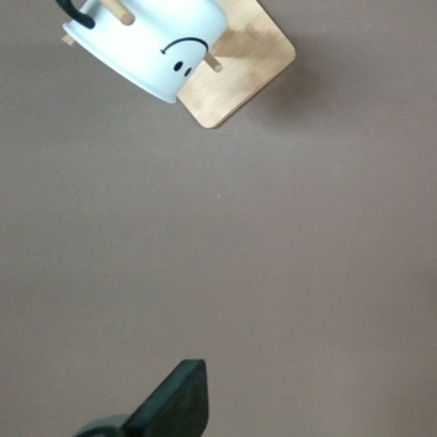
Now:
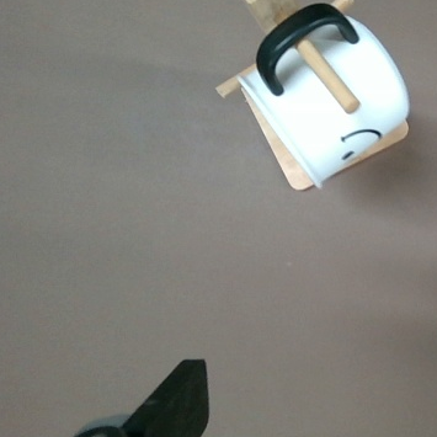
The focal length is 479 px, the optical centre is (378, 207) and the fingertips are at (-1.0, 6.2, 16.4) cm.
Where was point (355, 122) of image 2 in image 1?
[162, 34]
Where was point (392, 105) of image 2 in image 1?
[198, 14]
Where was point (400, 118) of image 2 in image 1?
[216, 27]
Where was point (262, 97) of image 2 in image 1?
[80, 33]
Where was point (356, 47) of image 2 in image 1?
out of view
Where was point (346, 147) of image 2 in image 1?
[171, 58]
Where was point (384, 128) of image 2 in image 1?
[204, 35]
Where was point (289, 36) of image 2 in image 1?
out of view
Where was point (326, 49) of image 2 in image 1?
out of view
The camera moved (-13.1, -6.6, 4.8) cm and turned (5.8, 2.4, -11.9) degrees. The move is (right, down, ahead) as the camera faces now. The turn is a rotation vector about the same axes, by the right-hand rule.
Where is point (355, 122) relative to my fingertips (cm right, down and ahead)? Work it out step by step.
Same point in image 1: (162, 34)
Lens distortion: small
Without the rotation = (162, 34) rotated by (-5.8, -2.4, 11.9) degrees = (181, 43)
Disparity in x = 181 - 355 = -174 px
Pixels from centre = 181 - 378 = -197 px
Depth = (focal length * move right - pixels from centre * move ahead) / disparity = (479 * (-13.1) - (-197) * 4.8) / (-174) = (-6274.9 - (-945.6)) / (-174) = -5329.3 / (-174) = 30.6 cm
Right of the camera = (x - centre x) * depth / focal length = (355 - 378) * 30.6 / 479 = -1.5 cm
Down from the camera = (y - centre y) * depth / focal length = (122 - 207) * 30.6 / 479 = -5.4 cm
Offset = (right, down, depth) - fingertips = (-1.5, -5.4, 30.6) - (-1.0, 6.2, 16.4) = (-0.5, -11.6, 14.2) cm
Between the fingers? no
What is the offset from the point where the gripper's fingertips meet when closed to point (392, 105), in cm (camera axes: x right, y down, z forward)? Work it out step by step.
Same point in image 1: (198, 14)
Lens distortion: small
Without the rotation = (198, 14) rotated by (-5.8, -2.4, 11.9) degrees = (220, 32)
Disparity in x = 220 - 392 = -172 px
Pixels from centre = 220 - 378 = -158 px
Depth = (focal length * move right - pixels from centre * move ahead) / disparity = (479 * (-13.1) - (-158) * 4.8) / (-172) = (-6274.9 - (-758.4)) / (-172) = -5516.5 / (-172) = 32.1 cm
Right of the camera = (x - centre x) * depth / focal length = (392 - 378) * 32.1 / 479 = 0.9 cm
Down from the camera = (y - centre y) * depth / focal length = (105 - 207) * 32.1 / 479 = -6.8 cm
Offset = (right, down, depth) - fingertips = (0.9, -6.8, 32.1) - (-1.0, 6.2, 16.4) = (1.9, -13.0, 15.7) cm
Between the fingers? no
